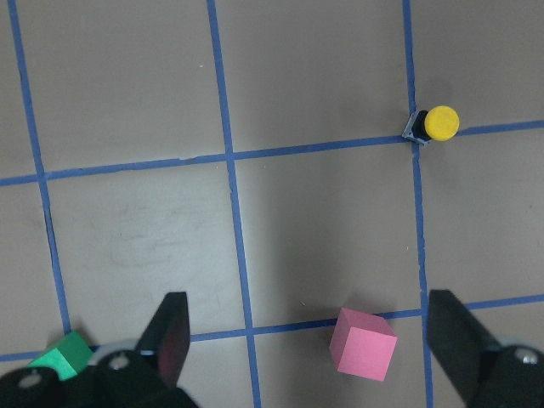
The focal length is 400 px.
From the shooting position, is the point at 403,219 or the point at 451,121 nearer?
the point at 451,121

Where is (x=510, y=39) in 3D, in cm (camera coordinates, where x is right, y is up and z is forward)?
(29.3, 20.7, 50.2)

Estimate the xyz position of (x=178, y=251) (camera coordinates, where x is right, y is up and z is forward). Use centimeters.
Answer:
(-13.1, -6.3, 51.7)

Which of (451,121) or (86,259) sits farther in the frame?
(86,259)

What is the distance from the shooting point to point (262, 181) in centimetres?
51.0

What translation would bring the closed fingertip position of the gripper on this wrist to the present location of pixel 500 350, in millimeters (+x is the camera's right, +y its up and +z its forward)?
(48, -1, -54)

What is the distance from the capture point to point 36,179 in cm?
50.0

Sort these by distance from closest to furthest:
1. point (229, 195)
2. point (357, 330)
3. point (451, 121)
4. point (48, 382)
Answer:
point (48, 382) < point (451, 121) < point (357, 330) < point (229, 195)

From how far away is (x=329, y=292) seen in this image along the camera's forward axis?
0.531 metres

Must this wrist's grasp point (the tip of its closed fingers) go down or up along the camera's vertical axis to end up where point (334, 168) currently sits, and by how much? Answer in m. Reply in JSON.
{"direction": "up", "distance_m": 0.082}

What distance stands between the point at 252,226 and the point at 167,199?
0.114 m

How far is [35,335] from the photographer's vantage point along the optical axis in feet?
1.719

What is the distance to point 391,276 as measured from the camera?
0.532m

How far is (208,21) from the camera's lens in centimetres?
48.5

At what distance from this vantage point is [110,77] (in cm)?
48.8

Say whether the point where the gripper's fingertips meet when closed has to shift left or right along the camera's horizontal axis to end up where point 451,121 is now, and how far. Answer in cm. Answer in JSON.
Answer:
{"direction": "right", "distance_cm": 17.8}

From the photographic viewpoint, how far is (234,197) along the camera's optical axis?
51.2 cm

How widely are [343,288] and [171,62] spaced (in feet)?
1.194

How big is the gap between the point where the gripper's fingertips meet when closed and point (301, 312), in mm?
390

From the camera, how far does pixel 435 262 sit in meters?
0.531

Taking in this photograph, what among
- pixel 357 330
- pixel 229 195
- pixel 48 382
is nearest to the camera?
pixel 48 382

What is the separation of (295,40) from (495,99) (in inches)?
10.56

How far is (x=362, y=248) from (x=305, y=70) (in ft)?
0.787

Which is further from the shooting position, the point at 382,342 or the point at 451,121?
the point at 382,342

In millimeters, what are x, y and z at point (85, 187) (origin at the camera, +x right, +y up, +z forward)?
(-245, 19, 503)

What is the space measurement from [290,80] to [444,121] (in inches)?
7.47

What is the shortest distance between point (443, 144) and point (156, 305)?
429 millimetres
